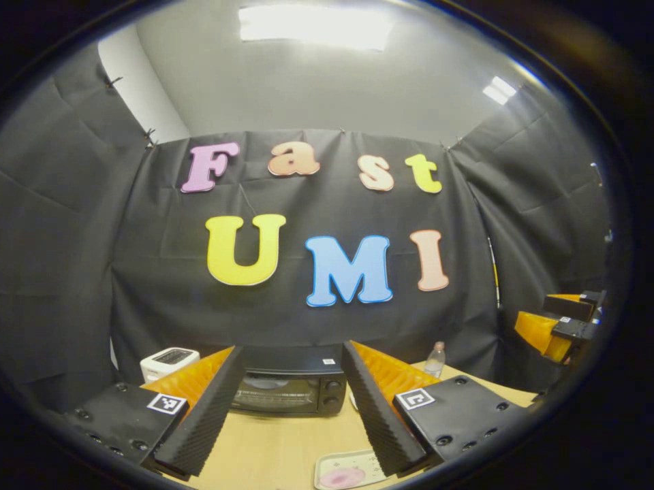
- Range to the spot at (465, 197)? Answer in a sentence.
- The range from the camera to the spot at (465, 197) is 109.7 cm.
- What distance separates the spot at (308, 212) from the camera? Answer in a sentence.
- The estimated depth of the spot at (308, 212) from the camera is 97.6 cm.
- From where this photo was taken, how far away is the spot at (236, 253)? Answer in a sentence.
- The scene depth at the spot at (236, 253) is 85.4 cm.
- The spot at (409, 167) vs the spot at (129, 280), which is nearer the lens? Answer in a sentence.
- Of the spot at (409, 167) and the spot at (129, 280), the shallower in depth is the spot at (129, 280).
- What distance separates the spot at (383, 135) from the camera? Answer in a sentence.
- Relative to the camera, the spot at (383, 135) sits at a depth of 129.3 cm.
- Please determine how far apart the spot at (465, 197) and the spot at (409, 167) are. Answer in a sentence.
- The estimated distance from the spot at (409, 167) to the spot at (465, 197) is 40.1 cm.
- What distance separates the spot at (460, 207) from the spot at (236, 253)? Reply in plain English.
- Straight-line distance, the spot at (460, 207) to the spot at (236, 253): 122.6 cm.
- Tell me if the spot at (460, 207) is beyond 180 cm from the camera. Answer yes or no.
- no
